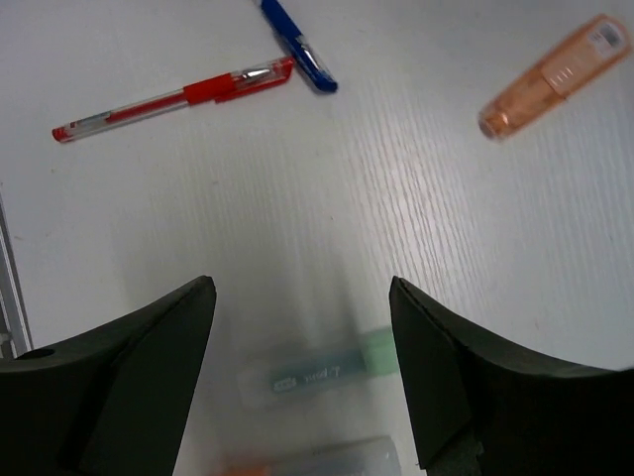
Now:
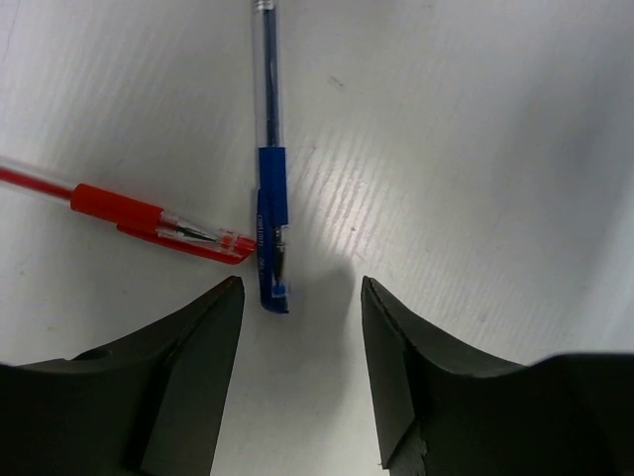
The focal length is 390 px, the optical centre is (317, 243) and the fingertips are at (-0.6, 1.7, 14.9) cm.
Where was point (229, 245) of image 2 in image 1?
[277, 67]
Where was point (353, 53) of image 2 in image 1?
out of view
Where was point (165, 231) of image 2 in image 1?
[240, 84]
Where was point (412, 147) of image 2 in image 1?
out of view
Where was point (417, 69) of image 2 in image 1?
out of view
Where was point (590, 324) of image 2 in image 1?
out of view
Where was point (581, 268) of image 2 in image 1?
out of view
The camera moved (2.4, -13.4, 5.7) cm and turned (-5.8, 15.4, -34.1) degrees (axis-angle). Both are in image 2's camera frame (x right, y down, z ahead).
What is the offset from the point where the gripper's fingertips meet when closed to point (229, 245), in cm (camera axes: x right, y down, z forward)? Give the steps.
In image 1: (277, 67)
Lens distortion: small
Corrected for the turn = (277, 67) rotated by (5.8, -15.4, 34.1) degrees = (297, -10)
Parallax in y = -10 − 245 = -255 px
Pixels from centre = -10 − 243 = -253 px
Depth = (focal length × move down − pixels from centre × move ahead) / parallax = (390 × (-13.4) − (-253) × 5.7) / (-255) = (-5226 − (-1442.1)) / (-255) = -3783.9 / (-255) = 14.8 cm
Right of the camera = (x − centre x) × depth / focal length = (229 − 317) × 14.8 / 390 = -3.3 cm
Down from the camera = (y − centre y) × depth / focal length = (245 − 243) × 14.8 / 390 = 0.1 cm
From the fingertips = (right, down, depth) − fingertips = (-3.3, 0.1, 14.8) − (-0.6, 1.7, 14.9) = (-2.7, -1.6, -0.1) cm
Would closing now pinch that exact spot? maybe
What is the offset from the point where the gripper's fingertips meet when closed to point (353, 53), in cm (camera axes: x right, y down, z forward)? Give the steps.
In image 1: out of view, so can't triangulate
Depth by eye ≈ 14.8 cm
Right of the camera = (x − centre x) × depth / focal length = (353 − 317) × 14.8 / 390 = 1.4 cm
Down from the camera = (y − centre y) × depth / focal length = (53 − 243) × 14.8 / 390 = -7.2 cm
From the fingertips = (right, down, depth) − fingertips = (1.4, -7.2, 14.8) − (-0.6, 1.7, 14.9) = (2.0, -8.9, -0.1) cm
Would closing now pinch that exact spot? no
